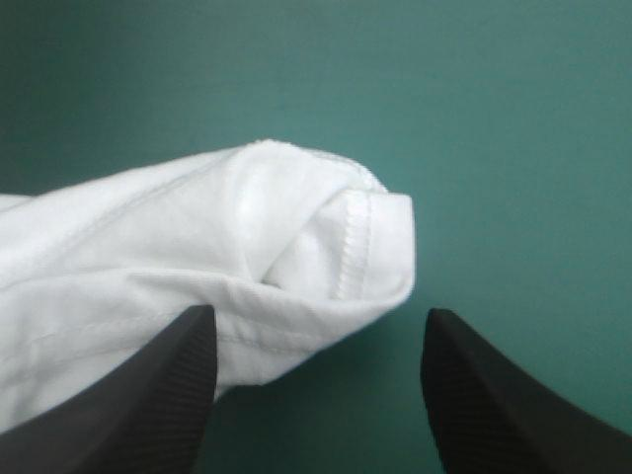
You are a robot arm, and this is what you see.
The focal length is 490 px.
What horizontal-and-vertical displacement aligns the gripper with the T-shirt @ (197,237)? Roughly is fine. 3 centimetres to the left, then 2 centimetres up
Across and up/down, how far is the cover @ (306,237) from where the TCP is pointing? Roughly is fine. 0 centimetres to the left, then 2 centimetres up
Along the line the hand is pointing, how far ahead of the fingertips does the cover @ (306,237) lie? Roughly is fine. 2 centimetres
